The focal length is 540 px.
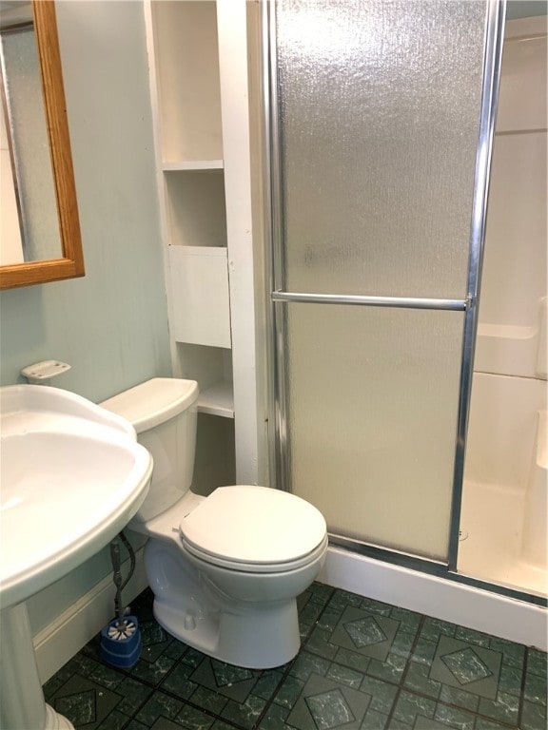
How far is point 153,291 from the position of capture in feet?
5.97

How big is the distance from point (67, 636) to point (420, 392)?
4.23 feet

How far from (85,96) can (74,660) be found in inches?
64.6

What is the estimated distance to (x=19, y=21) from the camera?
4.00 feet

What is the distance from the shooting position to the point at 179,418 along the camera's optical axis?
1.67m

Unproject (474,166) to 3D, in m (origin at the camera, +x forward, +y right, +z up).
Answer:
(1.43, 0.52, 0.52)

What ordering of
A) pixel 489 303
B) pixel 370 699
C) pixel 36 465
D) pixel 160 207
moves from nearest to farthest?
pixel 36 465 < pixel 370 699 < pixel 160 207 < pixel 489 303

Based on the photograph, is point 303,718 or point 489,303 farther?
point 489,303

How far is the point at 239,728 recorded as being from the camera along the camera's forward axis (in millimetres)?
1437

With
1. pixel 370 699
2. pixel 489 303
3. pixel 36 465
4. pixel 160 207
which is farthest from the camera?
pixel 489 303

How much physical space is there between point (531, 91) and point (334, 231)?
3.39 feet

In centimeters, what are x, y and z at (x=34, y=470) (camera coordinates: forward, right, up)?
(126, -55, -25)

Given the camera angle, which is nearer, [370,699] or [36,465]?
[36,465]

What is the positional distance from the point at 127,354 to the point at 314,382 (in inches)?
24.2

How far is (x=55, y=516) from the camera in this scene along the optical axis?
1.16 metres

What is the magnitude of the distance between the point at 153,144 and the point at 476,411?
5.48 feet

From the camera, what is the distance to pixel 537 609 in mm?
1626

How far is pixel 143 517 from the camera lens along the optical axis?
1666 millimetres

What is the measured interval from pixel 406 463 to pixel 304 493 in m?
0.41

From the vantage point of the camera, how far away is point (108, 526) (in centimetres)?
95

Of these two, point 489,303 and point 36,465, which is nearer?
point 36,465

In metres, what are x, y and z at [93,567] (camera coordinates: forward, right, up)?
(1.72, -0.57, -0.64)

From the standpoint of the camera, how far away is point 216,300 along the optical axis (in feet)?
5.90
